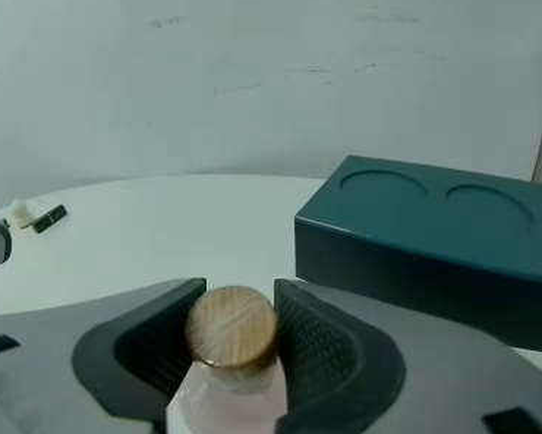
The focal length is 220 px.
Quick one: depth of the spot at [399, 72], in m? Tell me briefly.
The depth of the spot at [399, 72] is 0.332 m.
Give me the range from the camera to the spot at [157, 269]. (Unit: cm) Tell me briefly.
The z-distance from the camera to the spot at [157, 269] is 22.9 cm.
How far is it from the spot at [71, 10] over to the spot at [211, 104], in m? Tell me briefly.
Going straight from the spot at [71, 10] to the spot at [211, 104] covers 0.415 m.
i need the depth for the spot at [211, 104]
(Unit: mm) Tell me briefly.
Along the camera's viewing axis, the spot at [211, 104] is 367 mm out.
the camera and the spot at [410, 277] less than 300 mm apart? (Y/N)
Y.
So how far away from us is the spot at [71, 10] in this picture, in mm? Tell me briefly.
From the lens, the spot at [71, 10] is about 229 mm away.
